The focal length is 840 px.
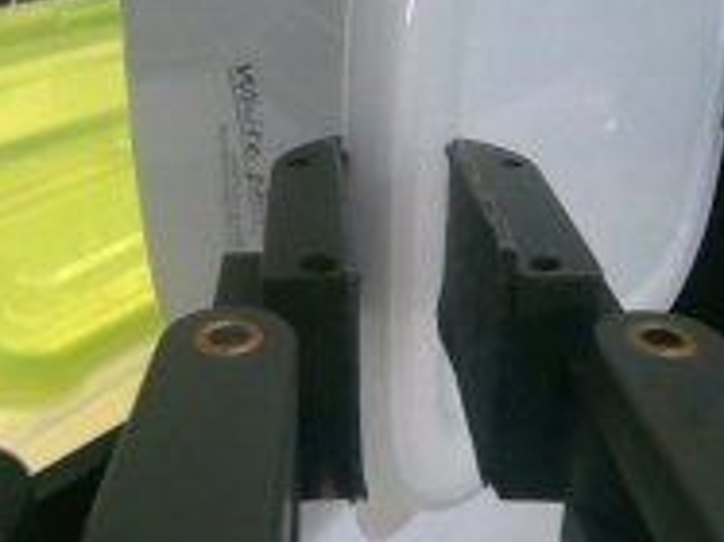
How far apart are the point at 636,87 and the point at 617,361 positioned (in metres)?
0.116

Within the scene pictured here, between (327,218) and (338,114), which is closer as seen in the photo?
(327,218)

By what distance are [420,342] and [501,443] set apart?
27mm

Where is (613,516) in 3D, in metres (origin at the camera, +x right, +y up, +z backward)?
(0.022, -0.022, -0.076)

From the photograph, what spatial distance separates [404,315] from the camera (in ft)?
0.356

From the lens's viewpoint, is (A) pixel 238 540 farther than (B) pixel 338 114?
No

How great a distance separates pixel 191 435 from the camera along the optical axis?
0.062 m

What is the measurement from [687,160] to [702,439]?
0.142 meters

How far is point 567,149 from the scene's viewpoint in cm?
16.5

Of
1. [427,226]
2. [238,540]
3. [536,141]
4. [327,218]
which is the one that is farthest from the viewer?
[536,141]

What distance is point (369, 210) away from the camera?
4.21 inches

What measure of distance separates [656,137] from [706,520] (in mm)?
141

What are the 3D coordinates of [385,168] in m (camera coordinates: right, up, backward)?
(0.003, 0.013, -0.105)

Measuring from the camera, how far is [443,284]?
10.6 centimetres

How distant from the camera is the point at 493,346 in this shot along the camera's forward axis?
0.276 ft

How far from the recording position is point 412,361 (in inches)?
4.36

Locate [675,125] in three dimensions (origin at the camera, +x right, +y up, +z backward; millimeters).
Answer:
(69, 32, -184)

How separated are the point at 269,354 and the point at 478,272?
29 millimetres

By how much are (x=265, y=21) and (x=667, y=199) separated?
11.4 centimetres

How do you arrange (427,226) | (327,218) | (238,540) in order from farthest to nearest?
(427,226) → (327,218) → (238,540)

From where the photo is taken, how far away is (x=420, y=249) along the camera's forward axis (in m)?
0.108

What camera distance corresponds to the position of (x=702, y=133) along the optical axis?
190 millimetres

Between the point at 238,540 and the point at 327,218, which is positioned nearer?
the point at 238,540
